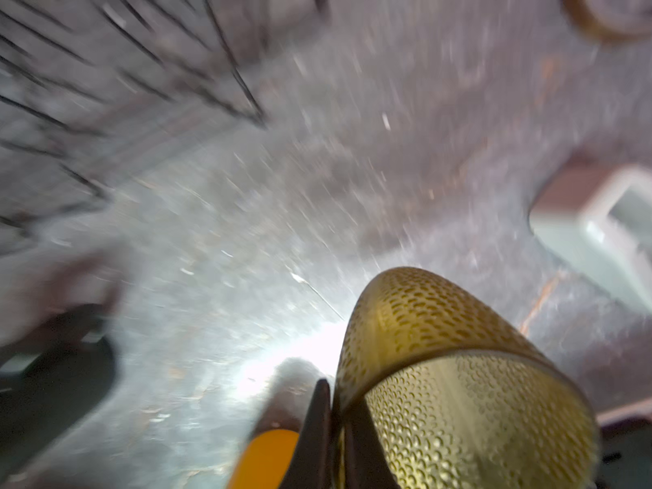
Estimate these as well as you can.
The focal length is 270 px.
how much farther is point (172, 65) compared to point (360, 395)

Point (172, 65) is 15.1 centimetres farther back.

Which is farther away in this picture, point (598, 370) or the grey tape dispenser @ (624, 241)?

Point (598, 370) is the more distant one.

what is distance of point (628, 270) to the camera

17.4 centimetres from the camera.

If I'm looking through this camera, how far away is point (602, 383)?

Somewhere near 22.6 centimetres.

Guess how far point (403, 86) is from the lens.

Approximately 21.3 centimetres.

Give me the depth of point (435, 240).

Looks like 22.4 centimetres.

Could you tell me how far apart point (598, 370) and point (435, 240) really are?

Straight line: 17.0 centimetres.

